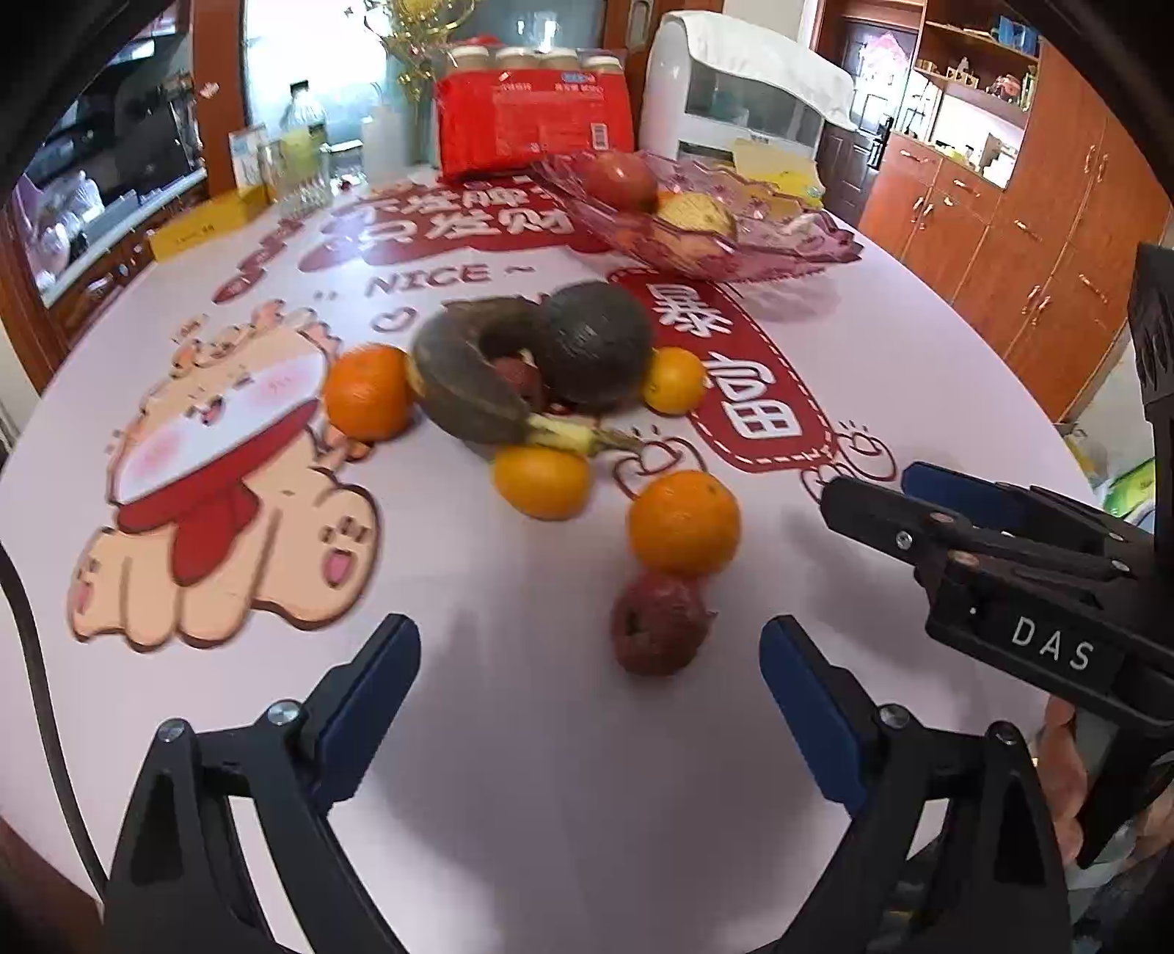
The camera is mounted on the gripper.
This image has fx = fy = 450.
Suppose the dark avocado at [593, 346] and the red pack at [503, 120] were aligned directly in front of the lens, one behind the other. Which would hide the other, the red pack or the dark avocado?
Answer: The dark avocado.
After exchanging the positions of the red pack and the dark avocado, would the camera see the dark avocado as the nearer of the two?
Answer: No.
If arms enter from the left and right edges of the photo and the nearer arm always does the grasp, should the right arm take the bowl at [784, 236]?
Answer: Yes.
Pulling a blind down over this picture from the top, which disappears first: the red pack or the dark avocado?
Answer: The red pack.
